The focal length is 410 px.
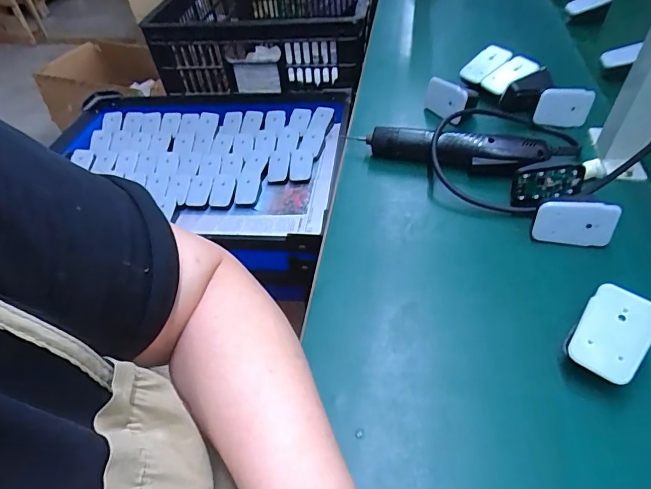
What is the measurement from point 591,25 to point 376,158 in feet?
1.90

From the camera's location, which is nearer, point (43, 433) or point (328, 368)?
point (43, 433)

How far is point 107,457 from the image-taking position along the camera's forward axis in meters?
0.16

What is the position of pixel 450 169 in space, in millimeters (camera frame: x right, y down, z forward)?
(143, -86, 475)

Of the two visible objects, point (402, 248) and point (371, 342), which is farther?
point (402, 248)

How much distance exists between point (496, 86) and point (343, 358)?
441mm

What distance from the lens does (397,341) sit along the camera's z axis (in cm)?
35.0

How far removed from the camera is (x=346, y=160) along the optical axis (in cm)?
51.2

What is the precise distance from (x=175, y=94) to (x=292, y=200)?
1.357 feet

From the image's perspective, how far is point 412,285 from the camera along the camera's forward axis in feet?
1.28

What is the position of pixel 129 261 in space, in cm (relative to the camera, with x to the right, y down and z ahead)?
(-9.5, 0.8, 20.0)

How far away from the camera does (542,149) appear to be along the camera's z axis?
0.45 meters

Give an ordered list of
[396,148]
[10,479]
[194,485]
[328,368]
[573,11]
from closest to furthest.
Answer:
[10,479], [194,485], [328,368], [396,148], [573,11]

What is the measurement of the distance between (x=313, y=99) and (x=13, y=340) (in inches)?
32.87

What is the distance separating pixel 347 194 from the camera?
0.48m

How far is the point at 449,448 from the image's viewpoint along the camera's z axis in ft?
0.95

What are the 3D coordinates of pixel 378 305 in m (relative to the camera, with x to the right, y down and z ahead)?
(0.048, 0.055, 0.374)

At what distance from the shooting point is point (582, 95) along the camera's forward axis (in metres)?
0.50

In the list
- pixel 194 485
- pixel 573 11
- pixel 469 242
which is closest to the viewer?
pixel 194 485

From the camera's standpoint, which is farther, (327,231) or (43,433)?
(327,231)

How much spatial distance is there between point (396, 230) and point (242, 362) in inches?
10.28

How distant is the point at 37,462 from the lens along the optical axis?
142 mm

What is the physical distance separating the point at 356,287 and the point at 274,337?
0.16 m
